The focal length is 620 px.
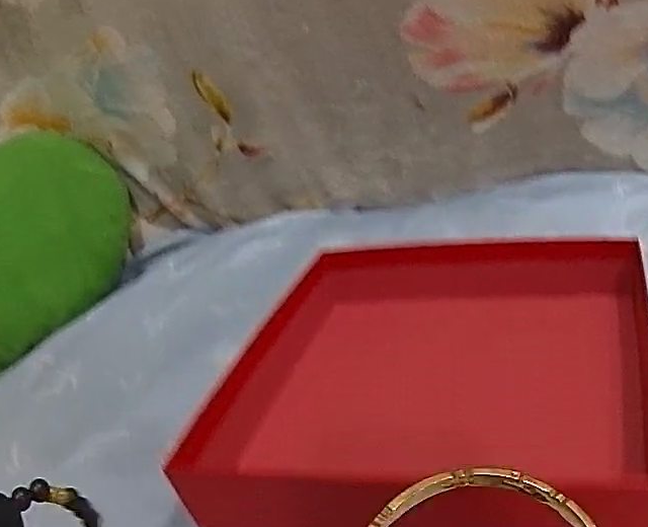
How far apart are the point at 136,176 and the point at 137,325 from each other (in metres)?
0.27

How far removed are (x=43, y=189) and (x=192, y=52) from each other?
9.15 inches

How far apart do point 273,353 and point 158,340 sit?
16.7cm

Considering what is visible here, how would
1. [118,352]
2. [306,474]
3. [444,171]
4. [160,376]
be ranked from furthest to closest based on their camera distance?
[444,171] > [118,352] > [160,376] > [306,474]

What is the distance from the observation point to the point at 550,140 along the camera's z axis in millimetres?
585

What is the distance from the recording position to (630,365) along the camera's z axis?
347 mm

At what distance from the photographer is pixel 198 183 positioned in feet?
2.45

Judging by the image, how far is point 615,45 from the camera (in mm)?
501

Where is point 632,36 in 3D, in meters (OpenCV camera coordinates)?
(0.253, -0.218, 0.489)

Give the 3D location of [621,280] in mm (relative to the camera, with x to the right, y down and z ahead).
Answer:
(208, 6, 412)

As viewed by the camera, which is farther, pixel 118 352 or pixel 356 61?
pixel 356 61

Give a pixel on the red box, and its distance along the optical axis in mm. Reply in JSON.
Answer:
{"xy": [441, 379], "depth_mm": 385}

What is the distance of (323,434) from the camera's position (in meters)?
0.37

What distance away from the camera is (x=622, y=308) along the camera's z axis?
15.89 inches

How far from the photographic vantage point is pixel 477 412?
0.35 m

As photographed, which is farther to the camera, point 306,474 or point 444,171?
point 444,171

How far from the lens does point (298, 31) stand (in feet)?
1.94

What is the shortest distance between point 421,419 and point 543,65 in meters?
0.36
